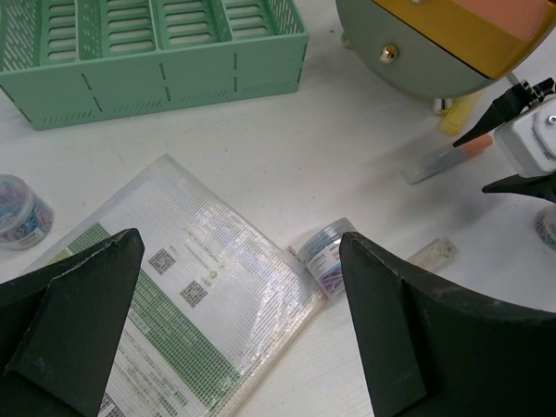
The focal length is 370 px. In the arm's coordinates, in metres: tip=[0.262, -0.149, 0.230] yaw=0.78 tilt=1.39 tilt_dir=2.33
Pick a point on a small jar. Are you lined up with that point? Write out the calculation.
Small jar: at (3, 208)
Spot straight below the gripper: (234, 327)
Offset right in the image: about -0.215 m
Offset up in the image: about 0.094 m
Image right, in the arm's axes = (cos(yaw), sin(yaw)) = (cos(0.78), sin(0.78)) = (0.711, 0.703)
Image up, in the arm's axes = (-sin(yaw), cos(yaw)) = (-0.703, 0.711)
Move = offset right * image right + offset up * image up = -0.215 * (0.711, 0.703) + 0.094 * (-0.703, 0.711) = (-0.219, -0.084) m
Goal = tip + move = (0.262, -0.149) + (-0.219, -0.084) = (0.043, -0.233) m
Length of the move = sqrt((-0.219)^2 + (-0.084)^2) = 0.235 m
Lined up (within 0.02 m)? 0.235 >= 0.02, so no
